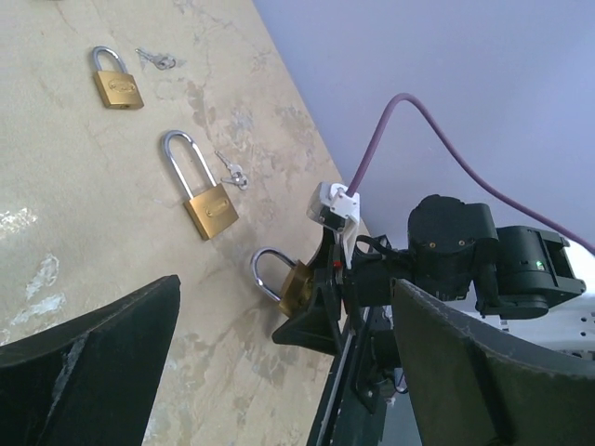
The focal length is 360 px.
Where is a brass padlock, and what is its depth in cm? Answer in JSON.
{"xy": [211, 209], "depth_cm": 37.7}
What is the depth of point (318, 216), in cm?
33.4
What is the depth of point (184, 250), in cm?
35.2
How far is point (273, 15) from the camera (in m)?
0.672
